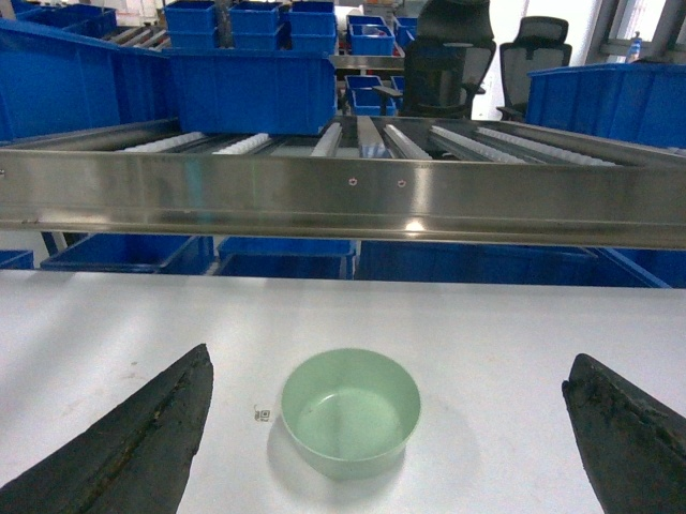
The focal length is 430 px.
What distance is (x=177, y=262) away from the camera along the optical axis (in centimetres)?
125.2

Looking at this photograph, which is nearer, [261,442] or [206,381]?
[206,381]

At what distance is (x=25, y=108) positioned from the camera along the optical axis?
2.096 ft

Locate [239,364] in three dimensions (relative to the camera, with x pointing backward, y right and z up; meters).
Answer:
(-0.452, -0.120, -0.106)

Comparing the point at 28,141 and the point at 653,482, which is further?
the point at 28,141

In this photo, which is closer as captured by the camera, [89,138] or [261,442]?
[261,442]

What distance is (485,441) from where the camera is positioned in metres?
0.380

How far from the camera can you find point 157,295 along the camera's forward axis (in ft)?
1.835

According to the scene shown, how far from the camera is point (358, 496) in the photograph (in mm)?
333

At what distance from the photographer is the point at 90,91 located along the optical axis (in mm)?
791

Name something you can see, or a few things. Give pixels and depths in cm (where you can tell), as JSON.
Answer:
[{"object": "shelf", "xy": [428, 146]}, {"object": "bowl", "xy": [349, 411], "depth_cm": 40.1}]

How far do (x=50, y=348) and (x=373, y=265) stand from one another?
57.5 cm

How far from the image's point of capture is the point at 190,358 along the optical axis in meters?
0.092

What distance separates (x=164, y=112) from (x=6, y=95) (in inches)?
18.26

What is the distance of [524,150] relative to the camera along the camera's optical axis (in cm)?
95.8

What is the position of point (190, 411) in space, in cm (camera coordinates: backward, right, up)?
(-8.6, -3.3, -3.0)

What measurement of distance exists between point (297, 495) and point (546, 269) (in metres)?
0.735

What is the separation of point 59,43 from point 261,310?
582 millimetres
